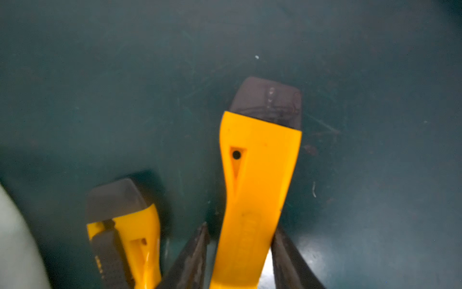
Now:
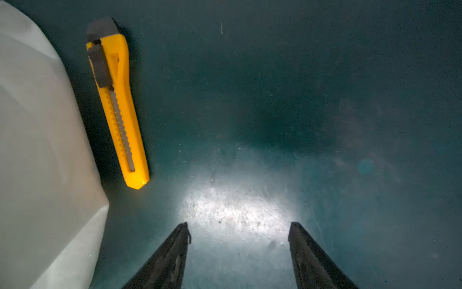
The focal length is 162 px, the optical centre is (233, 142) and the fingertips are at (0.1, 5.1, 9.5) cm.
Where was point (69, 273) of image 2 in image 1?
out of view
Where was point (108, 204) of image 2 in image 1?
out of view
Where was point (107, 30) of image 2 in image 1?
[126, 205]
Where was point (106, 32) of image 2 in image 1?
[124, 208]
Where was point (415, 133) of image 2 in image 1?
out of view
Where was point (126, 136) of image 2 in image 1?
out of view
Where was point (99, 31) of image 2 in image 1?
[113, 207]
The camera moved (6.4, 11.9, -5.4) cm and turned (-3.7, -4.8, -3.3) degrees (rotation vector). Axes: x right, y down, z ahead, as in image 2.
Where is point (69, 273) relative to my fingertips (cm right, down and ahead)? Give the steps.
Match in image 1: out of view, so can't triangulate
Estimated depth ≈ 14.1 cm
Right of the camera ≈ -14.4 cm
Down from the camera ≈ 10.7 cm
From the fingertips = (right, down, depth) − fingertips = (-14.4, 10.7, 14.1) − (0.1, 5.1, 9.5) = (-14.5, 5.6, 4.6) cm
Between the fingers? no
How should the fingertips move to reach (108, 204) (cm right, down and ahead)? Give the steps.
Match in image 1: out of view, so can't triangulate
Estimated depth ≈ 18.0 cm
Right of the camera ≈ -14.0 cm
Down from the camera ≈ 6.5 cm
From the fingertips = (right, down, depth) − fingertips = (-14.0, 6.5, 18.0) − (0.1, 5.1, 9.5) = (-14.1, 1.4, 8.5) cm
Between the fingers? no
